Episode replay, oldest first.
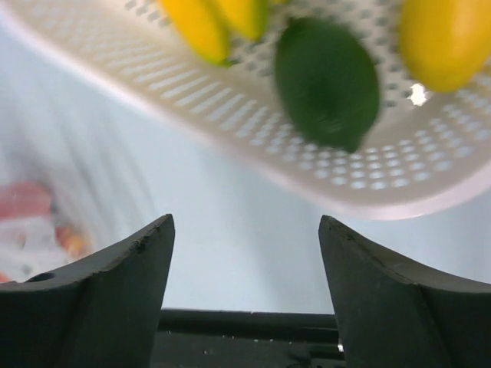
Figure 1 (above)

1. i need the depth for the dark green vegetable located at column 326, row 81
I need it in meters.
0.18 m
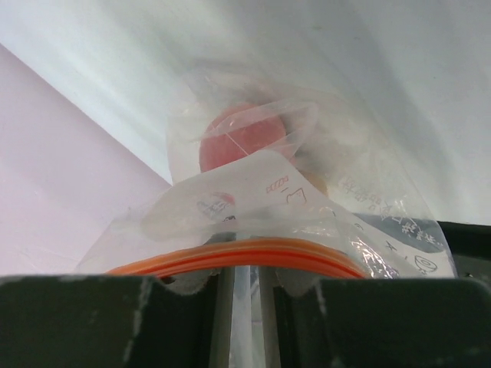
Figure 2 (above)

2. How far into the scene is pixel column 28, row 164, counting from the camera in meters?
0.65 m
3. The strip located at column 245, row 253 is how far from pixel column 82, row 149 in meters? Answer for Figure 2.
0.72 m
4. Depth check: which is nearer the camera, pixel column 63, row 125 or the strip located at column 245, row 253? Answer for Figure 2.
The strip located at column 245, row 253
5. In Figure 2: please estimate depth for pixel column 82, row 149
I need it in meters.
0.70 m
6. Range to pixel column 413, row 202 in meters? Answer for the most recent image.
0.19 m
